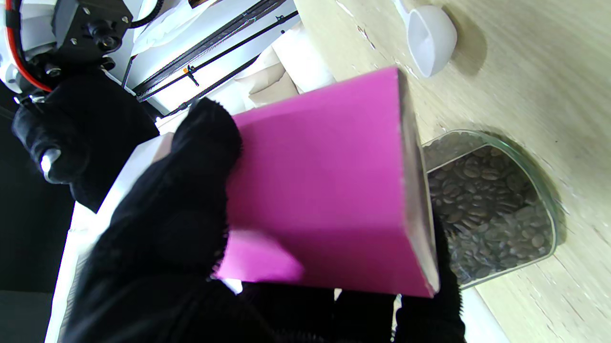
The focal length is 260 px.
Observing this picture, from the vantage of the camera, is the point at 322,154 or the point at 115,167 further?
the point at 115,167

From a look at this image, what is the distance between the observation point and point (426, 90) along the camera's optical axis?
280mm

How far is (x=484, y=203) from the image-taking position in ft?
0.56

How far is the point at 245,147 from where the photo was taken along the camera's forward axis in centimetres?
9.8

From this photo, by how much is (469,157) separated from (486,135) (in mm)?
30

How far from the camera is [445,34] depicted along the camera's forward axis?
0.17 meters

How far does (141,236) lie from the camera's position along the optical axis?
0.190ft

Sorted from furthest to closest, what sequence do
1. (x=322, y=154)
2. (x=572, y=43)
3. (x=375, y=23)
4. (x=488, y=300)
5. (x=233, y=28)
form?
1. (x=233, y=28)
2. (x=488, y=300)
3. (x=375, y=23)
4. (x=572, y=43)
5. (x=322, y=154)

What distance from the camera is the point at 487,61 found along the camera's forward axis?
0.17 metres

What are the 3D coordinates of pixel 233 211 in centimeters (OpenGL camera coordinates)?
(-2.1, -1.2, -8.8)

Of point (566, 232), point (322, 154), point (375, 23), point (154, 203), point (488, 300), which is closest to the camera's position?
point (154, 203)

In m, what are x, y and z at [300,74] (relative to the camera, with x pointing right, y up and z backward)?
(0.018, 0.367, -0.939)

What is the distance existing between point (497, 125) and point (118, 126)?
28.7 cm

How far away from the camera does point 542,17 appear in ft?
0.39

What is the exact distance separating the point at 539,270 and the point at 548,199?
0.11 meters

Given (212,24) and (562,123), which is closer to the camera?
(562,123)

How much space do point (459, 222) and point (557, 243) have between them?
0.07 metres

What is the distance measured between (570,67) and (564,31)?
17mm

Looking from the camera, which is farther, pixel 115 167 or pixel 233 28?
pixel 233 28

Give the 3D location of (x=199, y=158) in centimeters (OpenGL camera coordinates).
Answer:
(-2.7, 0.5, -7.4)

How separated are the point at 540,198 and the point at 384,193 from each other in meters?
0.16

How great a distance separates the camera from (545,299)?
247 millimetres

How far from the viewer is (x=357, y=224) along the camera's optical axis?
6.9 cm
